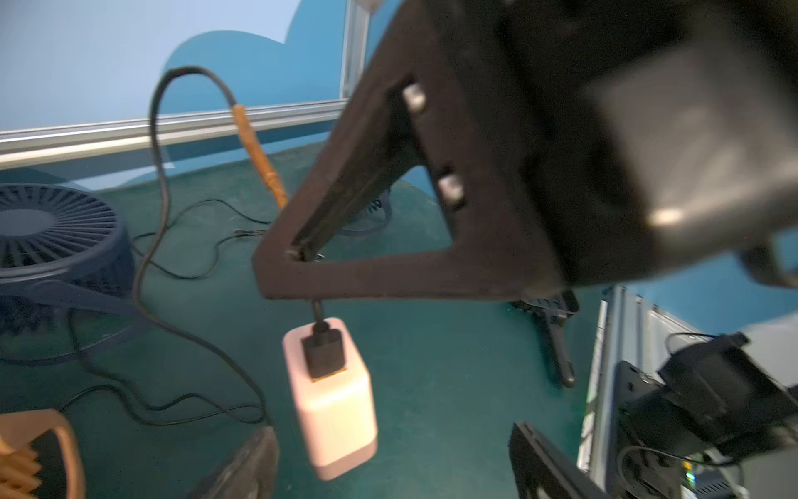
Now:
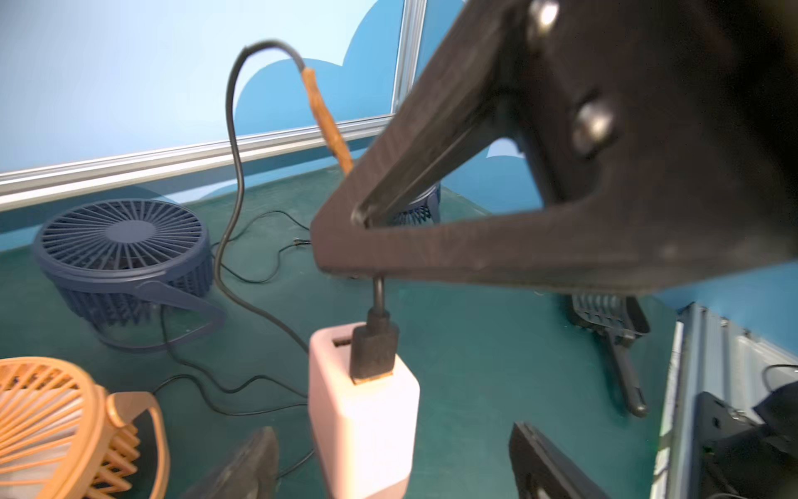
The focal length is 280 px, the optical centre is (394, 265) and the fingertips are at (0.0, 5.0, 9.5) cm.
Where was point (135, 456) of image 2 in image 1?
[35, 485]
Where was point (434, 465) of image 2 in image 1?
[387, 452]
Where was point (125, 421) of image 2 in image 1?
[14, 447]
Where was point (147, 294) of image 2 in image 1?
[43, 296]
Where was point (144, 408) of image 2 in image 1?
[47, 428]
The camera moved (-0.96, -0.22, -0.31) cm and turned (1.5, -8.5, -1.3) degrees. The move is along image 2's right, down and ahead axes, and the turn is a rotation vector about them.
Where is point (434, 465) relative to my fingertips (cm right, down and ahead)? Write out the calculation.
Match in image 1: (387, 452)
Lens distortion: small
Without the rotation = (387, 452) rotated by (-1.5, 8.5, 1.3) degrees = (425, 464)
Disparity in x = 425 - 434 = -9 px, too small to triangulate
Depth ≈ 25.5 cm
Right of the camera ≈ 3.7 cm
Down from the camera ≈ 17.0 cm
Offset = (right, down, depth) - fingertips = (3.7, 17.0, 25.5) - (0.0, 5.0, 9.5) = (3.7, 12.0, 16.0) cm
Between the fingers? no
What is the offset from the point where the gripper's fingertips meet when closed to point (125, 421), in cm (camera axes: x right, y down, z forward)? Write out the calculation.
Match in image 1: (14, 447)
Lens distortion: small, but non-square pixels can throw off triangulation
Depth ≈ 18.4 cm
Right of the camera ≈ -17.8 cm
Down from the camera ≈ 9.6 cm
Offset = (right, down, depth) - fingertips = (-17.8, 9.6, 18.4) - (0.0, 5.0, 9.5) = (-17.8, 4.6, 8.9) cm
Between the fingers? no
